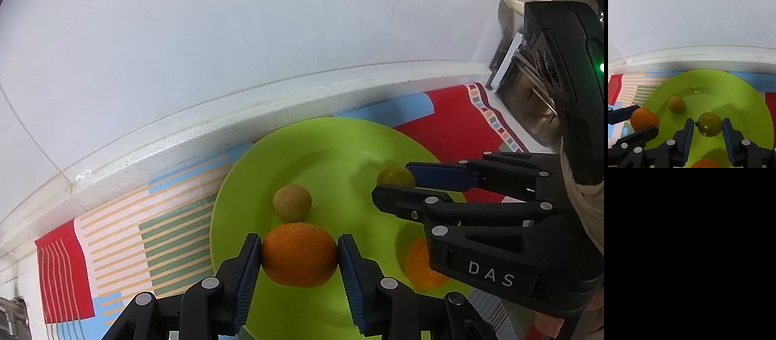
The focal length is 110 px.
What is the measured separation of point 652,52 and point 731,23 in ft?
0.554

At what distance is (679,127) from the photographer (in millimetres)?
168

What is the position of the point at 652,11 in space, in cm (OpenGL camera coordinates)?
(-6.8, 11.6, -14.4)

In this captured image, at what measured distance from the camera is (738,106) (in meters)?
0.154

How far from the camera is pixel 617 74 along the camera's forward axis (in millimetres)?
308

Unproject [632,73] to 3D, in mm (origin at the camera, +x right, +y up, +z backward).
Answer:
(-167, 32, -280)

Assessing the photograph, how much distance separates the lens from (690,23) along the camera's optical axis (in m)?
0.152

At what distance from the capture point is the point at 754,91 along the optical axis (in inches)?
5.87

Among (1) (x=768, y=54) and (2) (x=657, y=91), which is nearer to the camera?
(1) (x=768, y=54)

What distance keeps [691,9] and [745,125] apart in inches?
7.10

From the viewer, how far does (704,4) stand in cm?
12.3

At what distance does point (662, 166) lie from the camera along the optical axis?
0.171ft

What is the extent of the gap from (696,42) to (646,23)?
0.098 metres

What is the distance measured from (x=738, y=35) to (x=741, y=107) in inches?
4.28

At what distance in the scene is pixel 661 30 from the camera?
0.175 m

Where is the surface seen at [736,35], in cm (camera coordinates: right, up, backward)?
(6.5, 7.5, -14.7)

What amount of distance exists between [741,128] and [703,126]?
0.213ft

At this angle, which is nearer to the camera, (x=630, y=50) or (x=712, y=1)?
(x=712, y=1)

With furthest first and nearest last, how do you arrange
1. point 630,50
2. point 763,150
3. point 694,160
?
point 630,50, point 694,160, point 763,150

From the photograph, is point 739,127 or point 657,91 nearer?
point 739,127

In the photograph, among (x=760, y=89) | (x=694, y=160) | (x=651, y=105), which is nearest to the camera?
(x=694, y=160)

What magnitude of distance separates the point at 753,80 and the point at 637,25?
234 mm

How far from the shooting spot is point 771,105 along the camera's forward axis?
144 millimetres
